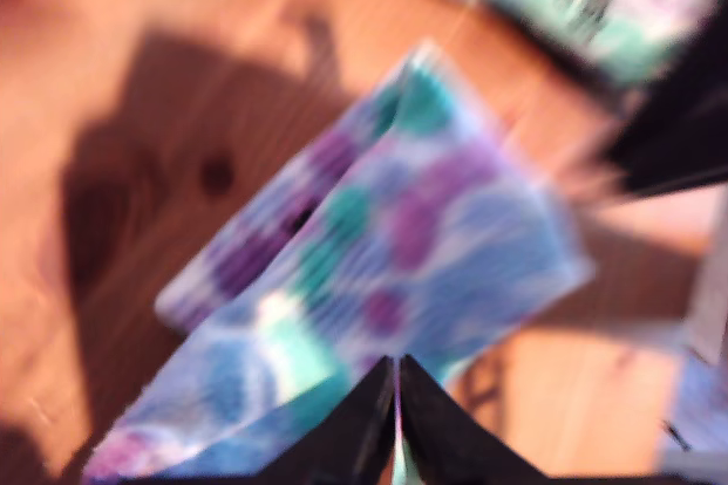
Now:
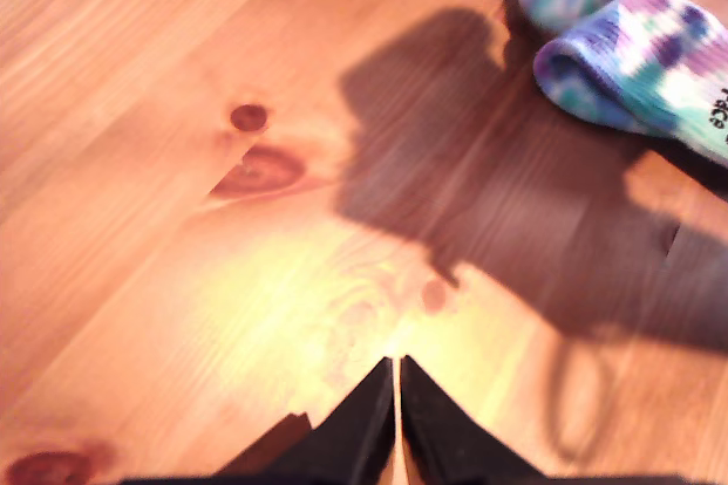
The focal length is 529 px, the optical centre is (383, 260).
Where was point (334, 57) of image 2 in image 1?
out of view
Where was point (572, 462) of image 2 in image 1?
hidden
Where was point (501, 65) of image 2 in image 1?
out of view
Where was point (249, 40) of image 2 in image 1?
out of view
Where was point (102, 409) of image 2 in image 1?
out of view
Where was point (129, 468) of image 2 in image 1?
out of view
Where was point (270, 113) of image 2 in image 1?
out of view
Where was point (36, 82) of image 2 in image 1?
out of view
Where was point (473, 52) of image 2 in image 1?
out of view
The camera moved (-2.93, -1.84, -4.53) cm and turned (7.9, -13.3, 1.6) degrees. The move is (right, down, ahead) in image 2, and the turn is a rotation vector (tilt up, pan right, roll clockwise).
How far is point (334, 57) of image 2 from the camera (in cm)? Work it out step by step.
In image 1: out of view, so can't triangulate
Depth ≈ 25.0 cm
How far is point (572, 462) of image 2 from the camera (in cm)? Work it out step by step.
In image 1: hidden, so can't triangulate
Depth ≈ 22.1 cm
